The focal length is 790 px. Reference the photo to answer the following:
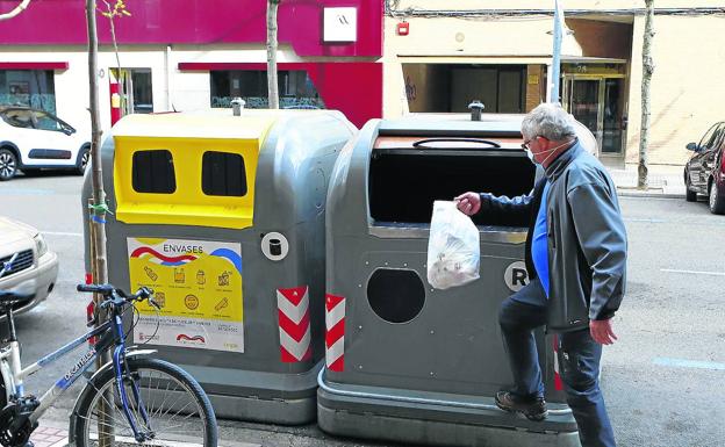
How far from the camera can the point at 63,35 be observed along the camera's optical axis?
23.7 metres

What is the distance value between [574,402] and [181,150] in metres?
2.44

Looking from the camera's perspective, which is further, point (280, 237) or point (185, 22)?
point (185, 22)

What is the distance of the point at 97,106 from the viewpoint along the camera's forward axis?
11.1 feet

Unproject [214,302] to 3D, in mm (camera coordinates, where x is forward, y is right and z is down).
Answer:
(4391, -822, 439)

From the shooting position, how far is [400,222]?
4.59m

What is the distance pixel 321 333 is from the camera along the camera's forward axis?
15.1 feet

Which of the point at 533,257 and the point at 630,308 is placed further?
the point at 630,308

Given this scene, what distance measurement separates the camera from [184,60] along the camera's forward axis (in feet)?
75.0

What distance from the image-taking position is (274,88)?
1605cm

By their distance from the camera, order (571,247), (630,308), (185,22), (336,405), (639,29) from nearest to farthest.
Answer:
(571,247), (336,405), (630,308), (639,29), (185,22)

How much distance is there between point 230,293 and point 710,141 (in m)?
12.1

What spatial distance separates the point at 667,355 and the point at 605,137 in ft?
54.0

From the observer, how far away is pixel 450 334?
404 centimetres

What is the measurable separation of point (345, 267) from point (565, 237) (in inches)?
49.2

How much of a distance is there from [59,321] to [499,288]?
14.2 ft

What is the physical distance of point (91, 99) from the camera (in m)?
3.35

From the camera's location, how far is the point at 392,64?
69.2ft

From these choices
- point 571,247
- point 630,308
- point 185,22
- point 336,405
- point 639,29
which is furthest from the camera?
point 185,22

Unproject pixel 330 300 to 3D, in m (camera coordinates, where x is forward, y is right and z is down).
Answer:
(4.16, -0.17, 0.40)

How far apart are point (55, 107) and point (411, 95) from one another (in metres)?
10.8

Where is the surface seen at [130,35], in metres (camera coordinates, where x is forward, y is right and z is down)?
(23.16, -6.79, -5.51)

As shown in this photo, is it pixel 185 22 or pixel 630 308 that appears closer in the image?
pixel 630 308
